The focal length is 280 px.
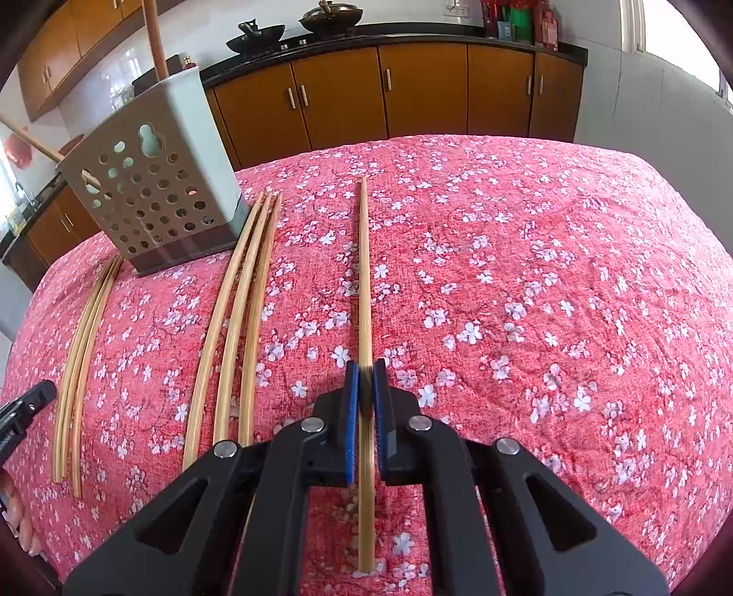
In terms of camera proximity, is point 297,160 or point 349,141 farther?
point 349,141

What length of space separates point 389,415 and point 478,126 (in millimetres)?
1529

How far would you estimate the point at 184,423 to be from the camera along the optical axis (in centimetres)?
11.9

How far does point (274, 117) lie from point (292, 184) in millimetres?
1137

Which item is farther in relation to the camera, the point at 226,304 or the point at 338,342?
the point at 226,304

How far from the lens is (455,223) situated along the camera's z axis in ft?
0.62

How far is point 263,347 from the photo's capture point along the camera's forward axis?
0.475 ft

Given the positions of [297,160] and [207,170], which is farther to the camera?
[297,160]

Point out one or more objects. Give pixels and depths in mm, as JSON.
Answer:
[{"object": "beige perforated utensil holder", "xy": [151, 183], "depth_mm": 144}, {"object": "single bamboo chopstick", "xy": [365, 293], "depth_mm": 154}]

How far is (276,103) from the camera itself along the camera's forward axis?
3.319 ft

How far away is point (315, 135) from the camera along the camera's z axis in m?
1.17

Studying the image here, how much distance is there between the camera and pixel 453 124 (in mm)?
1170

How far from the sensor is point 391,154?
0.27 meters

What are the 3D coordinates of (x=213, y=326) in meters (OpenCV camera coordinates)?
(-0.091, 0.017, 0.151)

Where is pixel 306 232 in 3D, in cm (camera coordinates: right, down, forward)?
(-4.4, -4.8, 20.0)

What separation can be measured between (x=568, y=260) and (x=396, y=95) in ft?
4.13

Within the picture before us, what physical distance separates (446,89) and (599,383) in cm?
138.9

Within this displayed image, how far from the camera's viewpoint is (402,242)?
0.18 metres
